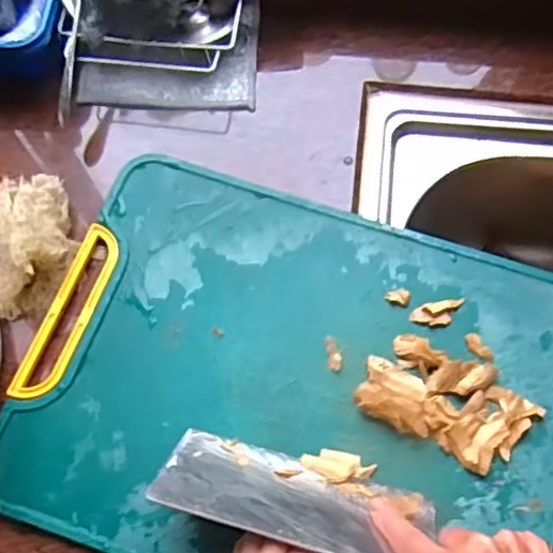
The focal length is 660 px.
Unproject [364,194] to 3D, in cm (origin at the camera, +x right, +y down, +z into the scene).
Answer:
(7.5, -7.0, 55.9)

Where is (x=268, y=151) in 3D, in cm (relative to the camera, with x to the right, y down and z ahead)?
(-0.7, -10.9, 58.4)

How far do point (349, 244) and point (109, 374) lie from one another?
0.210m

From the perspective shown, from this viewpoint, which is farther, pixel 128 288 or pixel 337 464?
pixel 128 288

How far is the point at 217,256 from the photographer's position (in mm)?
529

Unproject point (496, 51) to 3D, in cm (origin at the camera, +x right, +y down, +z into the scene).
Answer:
(20.2, -20.5, 60.1)

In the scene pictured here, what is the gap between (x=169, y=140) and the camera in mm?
583

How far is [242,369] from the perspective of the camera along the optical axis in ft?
1.619

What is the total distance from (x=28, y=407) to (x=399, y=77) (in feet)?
1.881

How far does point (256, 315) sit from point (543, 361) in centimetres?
22.0

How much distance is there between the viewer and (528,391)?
470 millimetres

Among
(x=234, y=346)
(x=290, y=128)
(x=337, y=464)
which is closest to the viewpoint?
(x=337, y=464)

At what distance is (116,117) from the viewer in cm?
65.6

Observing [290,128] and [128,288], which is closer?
[128,288]

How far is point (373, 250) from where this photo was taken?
522 mm

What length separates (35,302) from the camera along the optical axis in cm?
52.9

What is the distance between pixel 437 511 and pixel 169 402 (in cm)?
20.7

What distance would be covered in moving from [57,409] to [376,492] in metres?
0.237

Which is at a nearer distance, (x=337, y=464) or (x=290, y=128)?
(x=337, y=464)

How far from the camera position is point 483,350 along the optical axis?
0.482 m

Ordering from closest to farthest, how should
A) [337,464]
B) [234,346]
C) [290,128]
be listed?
[337,464] → [234,346] → [290,128]

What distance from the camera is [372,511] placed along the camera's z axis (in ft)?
1.356

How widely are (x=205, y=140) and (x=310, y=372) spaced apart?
0.231m
